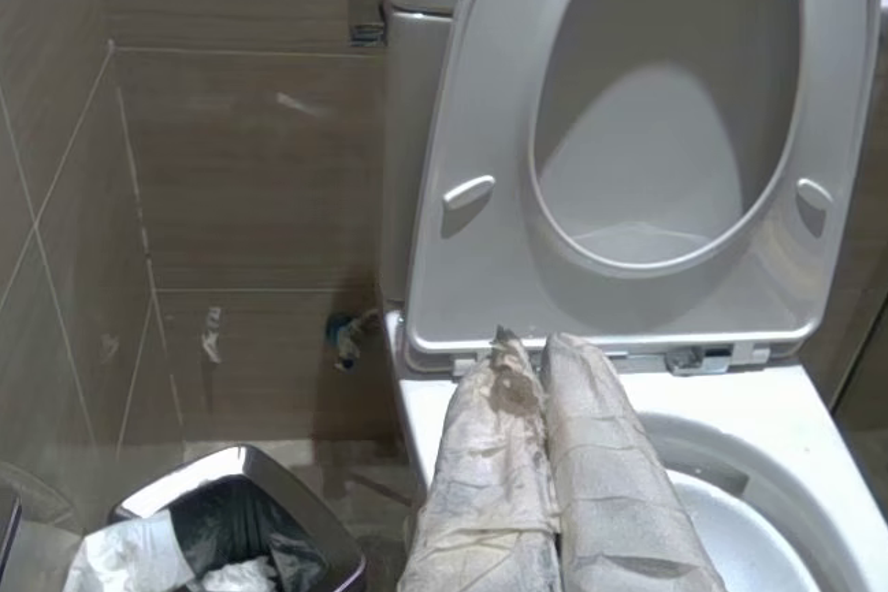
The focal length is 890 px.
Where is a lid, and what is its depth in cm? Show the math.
Pixel: (651, 101)
Opposite edges: (431, 142), (859, 142)
Apparent size = 859 - 431 = 428 px
Physical size ≈ 36.2 cm
Depth = focal length * physical size / apparent size = 890 * 36.2 / 428 = 75.3 cm
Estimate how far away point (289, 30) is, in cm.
92.8
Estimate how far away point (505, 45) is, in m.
0.655
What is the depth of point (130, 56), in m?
0.926
